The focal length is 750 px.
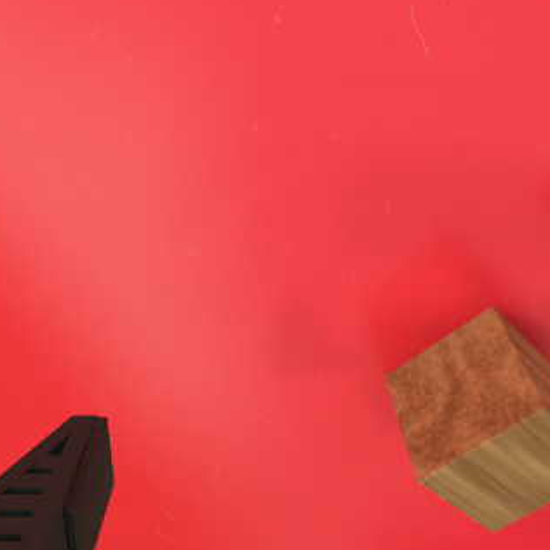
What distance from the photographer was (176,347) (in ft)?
0.910

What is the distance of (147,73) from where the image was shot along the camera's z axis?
0.210 metres

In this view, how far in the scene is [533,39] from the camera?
0.217 m

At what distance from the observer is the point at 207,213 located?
0.793 ft

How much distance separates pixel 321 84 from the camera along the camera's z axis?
0.715 ft

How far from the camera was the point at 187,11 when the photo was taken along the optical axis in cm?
20.0

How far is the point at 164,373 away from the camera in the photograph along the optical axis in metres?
0.285

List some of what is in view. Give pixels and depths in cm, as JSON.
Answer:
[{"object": "block", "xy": [493, 423], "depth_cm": 25.3}]

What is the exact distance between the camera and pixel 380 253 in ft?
0.854
